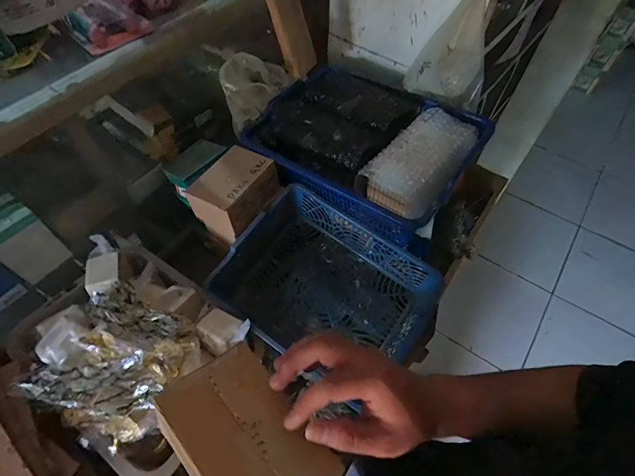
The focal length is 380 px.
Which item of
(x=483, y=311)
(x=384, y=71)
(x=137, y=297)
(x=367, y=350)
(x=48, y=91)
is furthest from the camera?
(x=483, y=311)

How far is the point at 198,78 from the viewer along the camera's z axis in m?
0.74

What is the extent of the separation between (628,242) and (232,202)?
6.017 feet

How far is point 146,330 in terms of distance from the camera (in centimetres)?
51.3

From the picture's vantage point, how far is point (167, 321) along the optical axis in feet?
1.64

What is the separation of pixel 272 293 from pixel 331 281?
0.329 feet

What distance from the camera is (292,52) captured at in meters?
0.61

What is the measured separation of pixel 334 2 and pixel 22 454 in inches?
32.57

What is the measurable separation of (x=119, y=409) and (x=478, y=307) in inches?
46.28

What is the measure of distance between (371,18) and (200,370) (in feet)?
2.16

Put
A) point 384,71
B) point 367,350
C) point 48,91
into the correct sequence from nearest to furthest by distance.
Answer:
point 367,350, point 48,91, point 384,71

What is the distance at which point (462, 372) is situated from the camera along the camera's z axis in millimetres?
1381

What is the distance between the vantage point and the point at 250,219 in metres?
0.57

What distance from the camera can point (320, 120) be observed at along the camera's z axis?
0.62 m

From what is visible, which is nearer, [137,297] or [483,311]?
[137,297]

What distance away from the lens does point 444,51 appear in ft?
2.17

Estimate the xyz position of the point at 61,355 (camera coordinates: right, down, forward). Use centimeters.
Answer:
(-32.9, 15.0, 48.3)

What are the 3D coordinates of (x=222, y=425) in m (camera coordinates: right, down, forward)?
(-0.070, 0.139, 0.277)

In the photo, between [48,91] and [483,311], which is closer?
[48,91]

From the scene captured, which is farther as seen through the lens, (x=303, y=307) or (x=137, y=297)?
(x=303, y=307)

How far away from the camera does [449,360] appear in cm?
138.4

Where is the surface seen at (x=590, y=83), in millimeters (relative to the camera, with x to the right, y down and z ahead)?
(1641, -931, 2261)
